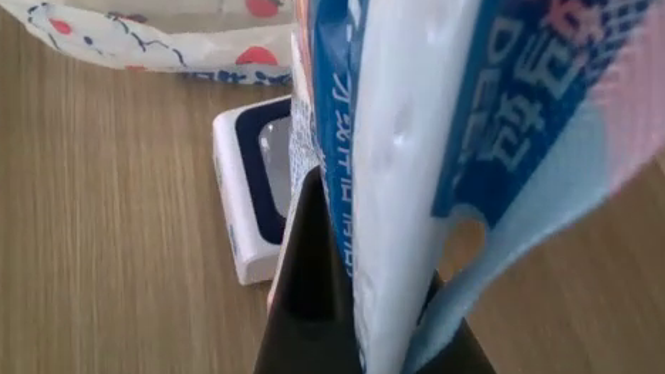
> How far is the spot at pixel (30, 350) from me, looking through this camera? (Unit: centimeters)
Approx. 22 cm.
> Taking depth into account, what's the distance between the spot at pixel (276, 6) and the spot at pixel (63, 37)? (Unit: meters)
Approx. 0.16 m.
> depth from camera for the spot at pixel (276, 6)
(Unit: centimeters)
Approx. 38 cm.
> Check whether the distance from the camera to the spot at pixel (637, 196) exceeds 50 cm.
No.
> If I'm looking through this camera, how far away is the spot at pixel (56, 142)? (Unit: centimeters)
Approx. 27 cm.
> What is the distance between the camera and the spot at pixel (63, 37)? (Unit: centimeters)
Approx. 29 cm.
